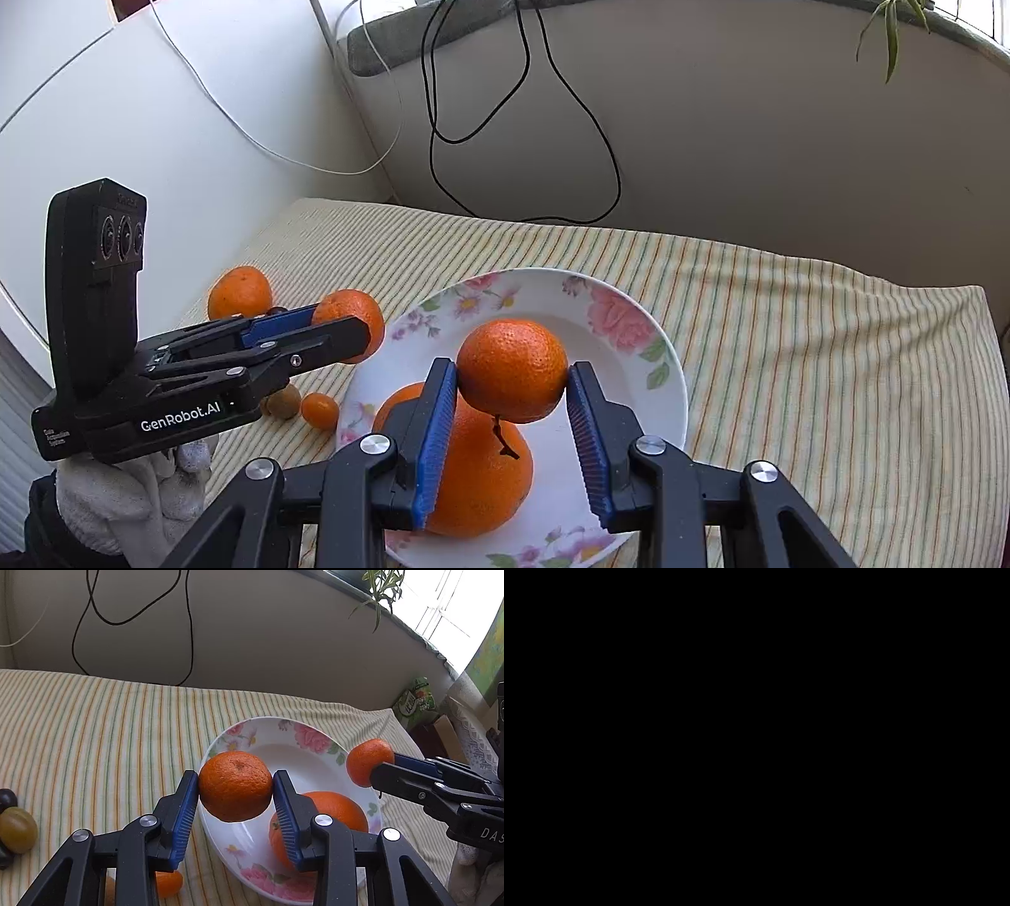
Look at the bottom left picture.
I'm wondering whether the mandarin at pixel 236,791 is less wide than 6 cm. yes
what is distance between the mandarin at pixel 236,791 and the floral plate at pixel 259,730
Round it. 12 cm
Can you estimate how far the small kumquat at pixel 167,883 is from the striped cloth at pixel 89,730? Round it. 15 cm
